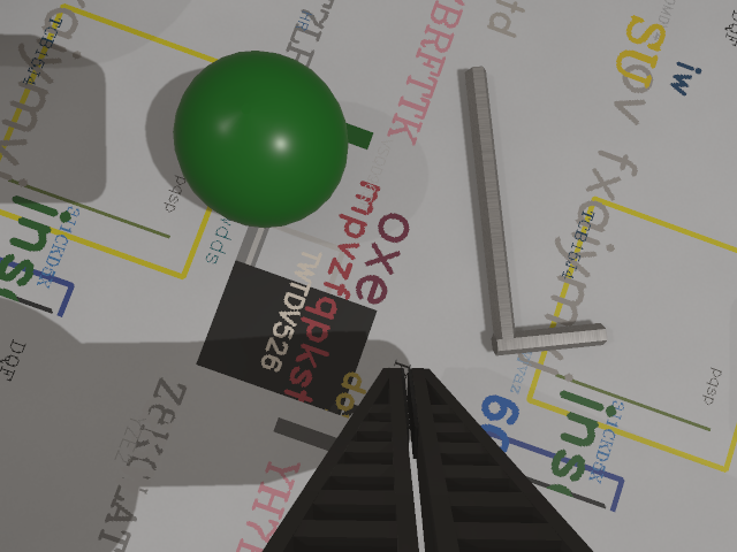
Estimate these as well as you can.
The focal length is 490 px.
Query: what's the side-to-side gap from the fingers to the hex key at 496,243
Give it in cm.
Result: Right 2.6 centimetres.
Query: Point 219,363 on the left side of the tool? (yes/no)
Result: Yes.
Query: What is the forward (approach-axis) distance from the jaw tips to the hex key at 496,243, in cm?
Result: 3.0 centimetres.
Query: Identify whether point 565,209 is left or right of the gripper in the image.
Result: Right.
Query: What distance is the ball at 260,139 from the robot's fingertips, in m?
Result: 0.061 metres.
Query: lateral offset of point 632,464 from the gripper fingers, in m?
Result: Right 0.064 metres.
